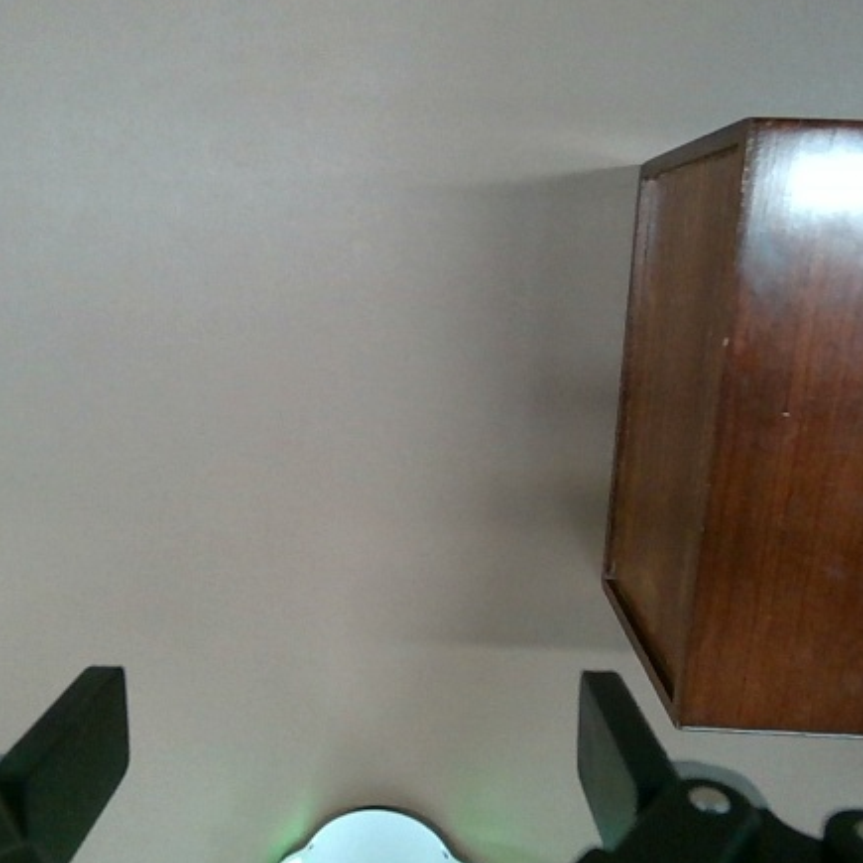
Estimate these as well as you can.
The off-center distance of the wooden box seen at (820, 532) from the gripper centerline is 242 millimeters right.
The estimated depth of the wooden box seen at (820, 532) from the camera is 423 millimeters.
